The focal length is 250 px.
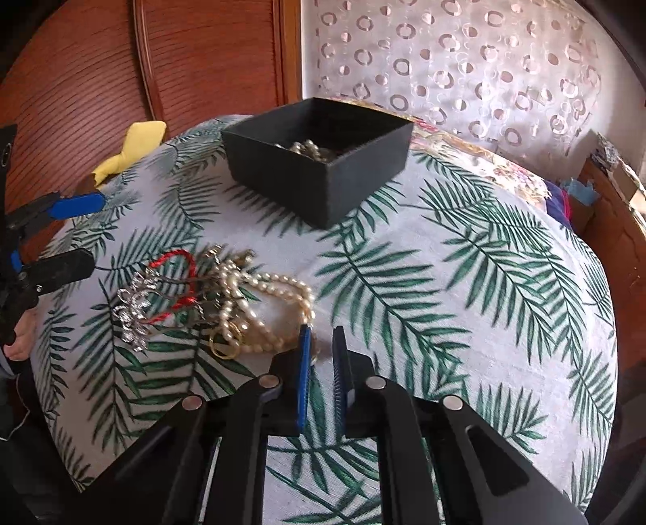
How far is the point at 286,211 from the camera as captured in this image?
7.76 inches

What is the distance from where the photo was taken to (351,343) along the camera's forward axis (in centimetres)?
13.1

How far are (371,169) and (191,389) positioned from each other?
7.59 inches

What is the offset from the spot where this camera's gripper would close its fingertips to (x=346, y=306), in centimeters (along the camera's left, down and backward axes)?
(-1.3, -1.7, -1.5)

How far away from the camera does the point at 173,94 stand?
0.61 metres

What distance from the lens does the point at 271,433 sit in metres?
0.07

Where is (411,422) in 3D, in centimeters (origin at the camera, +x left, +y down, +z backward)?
(-2.6, 4.4, -6.0)

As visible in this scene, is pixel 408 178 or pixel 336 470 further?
pixel 408 178

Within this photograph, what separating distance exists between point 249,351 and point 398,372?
8.1 cm

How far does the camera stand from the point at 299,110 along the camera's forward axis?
0.24 metres

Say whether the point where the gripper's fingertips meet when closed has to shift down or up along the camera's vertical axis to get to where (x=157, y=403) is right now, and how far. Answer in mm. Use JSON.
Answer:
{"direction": "down", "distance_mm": 39}

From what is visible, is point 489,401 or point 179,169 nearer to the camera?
point 489,401

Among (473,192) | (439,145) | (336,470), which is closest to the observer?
(336,470)

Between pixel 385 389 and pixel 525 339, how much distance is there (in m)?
0.13

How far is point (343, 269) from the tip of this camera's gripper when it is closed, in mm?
51

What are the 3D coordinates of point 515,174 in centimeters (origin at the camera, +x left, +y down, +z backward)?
(-90.9, -46.0, -83.5)

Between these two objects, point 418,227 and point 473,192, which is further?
point 473,192

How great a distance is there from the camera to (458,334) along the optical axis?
0.13 m

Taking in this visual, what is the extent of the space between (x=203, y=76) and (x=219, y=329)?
1054mm

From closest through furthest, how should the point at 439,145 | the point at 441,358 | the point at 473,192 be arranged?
1. the point at 441,358
2. the point at 473,192
3. the point at 439,145

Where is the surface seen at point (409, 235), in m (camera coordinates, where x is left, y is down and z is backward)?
(-0.066, -0.028, -0.178)

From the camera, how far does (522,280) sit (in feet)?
0.49

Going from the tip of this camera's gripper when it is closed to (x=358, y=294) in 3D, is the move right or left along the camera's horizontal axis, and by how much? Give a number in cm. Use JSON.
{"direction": "right", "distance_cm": 2.1}

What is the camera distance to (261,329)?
0.13 metres

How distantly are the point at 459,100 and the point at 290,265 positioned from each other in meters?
1.99

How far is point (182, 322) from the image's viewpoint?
13.8cm

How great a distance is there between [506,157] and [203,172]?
208.7 centimetres
